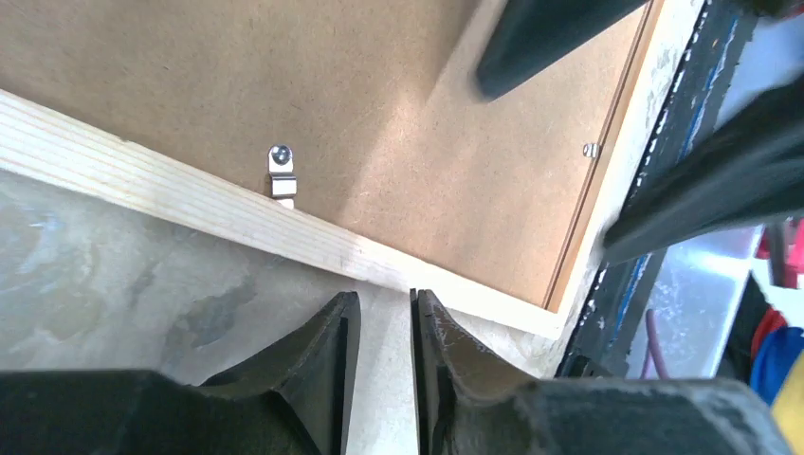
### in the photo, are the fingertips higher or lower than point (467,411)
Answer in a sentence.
In the photo, the fingertips appear higher than point (467,411).

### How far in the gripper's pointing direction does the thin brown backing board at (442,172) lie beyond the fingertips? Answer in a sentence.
The forward offset of the thin brown backing board at (442,172) from the gripper's fingertips along the tool axis is 5.4cm.

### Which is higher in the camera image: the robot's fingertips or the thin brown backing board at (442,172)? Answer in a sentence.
In the camera image, the thin brown backing board at (442,172) appears higher than the robot's fingertips.

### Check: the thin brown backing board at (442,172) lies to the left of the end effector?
No

